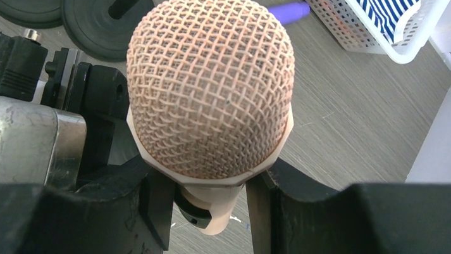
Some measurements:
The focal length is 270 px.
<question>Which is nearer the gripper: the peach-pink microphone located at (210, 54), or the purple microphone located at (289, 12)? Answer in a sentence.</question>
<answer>In the comparison of the peach-pink microphone located at (210, 54) and the purple microphone located at (289, 12), the gripper's nearest is the peach-pink microphone.</answer>
